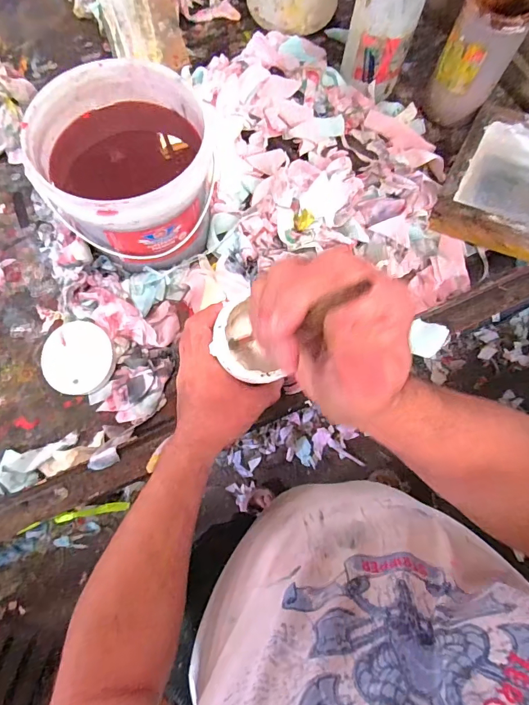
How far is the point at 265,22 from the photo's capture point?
71.8 cm

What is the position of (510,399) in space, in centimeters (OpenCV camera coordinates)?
(90.4, 17.6, 154.4)

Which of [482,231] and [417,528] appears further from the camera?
[482,231]

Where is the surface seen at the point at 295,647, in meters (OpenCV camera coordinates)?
(0.020, 0.198, 0.273)

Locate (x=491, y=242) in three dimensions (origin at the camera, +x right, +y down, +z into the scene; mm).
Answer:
(314, -153, 582)

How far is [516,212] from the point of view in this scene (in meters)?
0.61

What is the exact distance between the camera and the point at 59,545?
1.28 meters

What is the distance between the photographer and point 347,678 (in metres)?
0.25

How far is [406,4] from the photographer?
0.57 meters

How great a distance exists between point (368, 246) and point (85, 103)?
406mm

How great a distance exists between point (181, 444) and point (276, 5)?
0.73m

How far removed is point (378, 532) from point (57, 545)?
4.176 ft

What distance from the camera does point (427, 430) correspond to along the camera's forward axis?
273 mm

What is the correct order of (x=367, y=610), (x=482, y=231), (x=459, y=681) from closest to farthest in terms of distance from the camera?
(x=459, y=681) → (x=367, y=610) → (x=482, y=231)

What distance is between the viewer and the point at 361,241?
58.8cm

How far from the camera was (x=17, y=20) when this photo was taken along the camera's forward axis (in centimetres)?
72.4

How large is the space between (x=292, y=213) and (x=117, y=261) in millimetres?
245

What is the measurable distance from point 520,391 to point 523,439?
1458 millimetres

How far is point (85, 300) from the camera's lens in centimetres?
51.7

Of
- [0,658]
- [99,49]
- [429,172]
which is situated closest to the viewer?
[429,172]

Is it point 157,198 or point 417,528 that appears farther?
point 157,198

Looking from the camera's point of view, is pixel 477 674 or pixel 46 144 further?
pixel 46 144

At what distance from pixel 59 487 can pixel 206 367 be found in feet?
0.82
